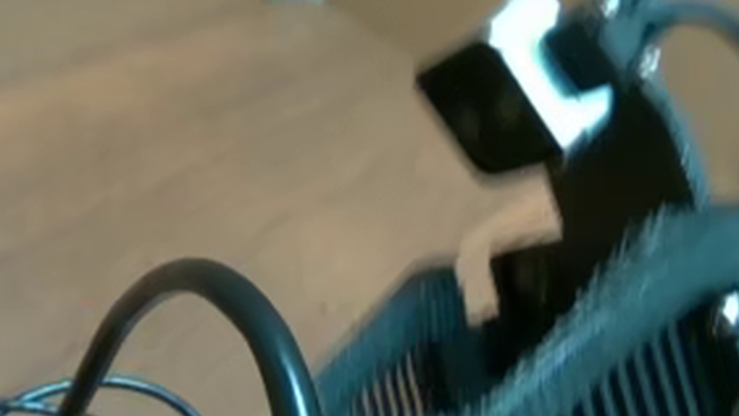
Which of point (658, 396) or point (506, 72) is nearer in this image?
point (658, 396)

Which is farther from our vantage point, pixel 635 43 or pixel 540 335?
pixel 540 335

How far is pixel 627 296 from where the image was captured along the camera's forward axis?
16.6cm

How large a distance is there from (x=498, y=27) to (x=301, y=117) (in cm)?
60.5

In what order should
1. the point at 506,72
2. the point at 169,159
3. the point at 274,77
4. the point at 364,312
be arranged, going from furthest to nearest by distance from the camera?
the point at 274,77, the point at 169,159, the point at 364,312, the point at 506,72

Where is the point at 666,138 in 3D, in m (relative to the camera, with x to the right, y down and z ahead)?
(0.072, -0.017, 0.213)

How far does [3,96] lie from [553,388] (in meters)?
0.65

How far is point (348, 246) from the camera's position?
689mm

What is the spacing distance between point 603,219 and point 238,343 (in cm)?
39.2

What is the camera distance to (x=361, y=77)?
90.8 cm

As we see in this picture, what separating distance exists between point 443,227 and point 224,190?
19.2 centimetres

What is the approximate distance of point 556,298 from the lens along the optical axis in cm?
24.7

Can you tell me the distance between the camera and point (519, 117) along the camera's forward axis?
225 millimetres

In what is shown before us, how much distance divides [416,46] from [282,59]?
0.17 metres

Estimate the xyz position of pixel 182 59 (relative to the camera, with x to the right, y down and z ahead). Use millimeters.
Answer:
(-180, -141, 825)

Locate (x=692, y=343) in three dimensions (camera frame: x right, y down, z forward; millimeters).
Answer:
(64, 27, 170)

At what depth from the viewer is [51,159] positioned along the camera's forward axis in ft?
2.16

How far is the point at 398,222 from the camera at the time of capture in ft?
2.42

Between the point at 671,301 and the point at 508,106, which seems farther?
the point at 508,106

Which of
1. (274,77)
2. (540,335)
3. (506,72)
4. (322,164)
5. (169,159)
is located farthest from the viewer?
(274,77)

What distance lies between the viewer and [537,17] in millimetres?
218

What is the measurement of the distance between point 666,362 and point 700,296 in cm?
1.4

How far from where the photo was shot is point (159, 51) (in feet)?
2.70
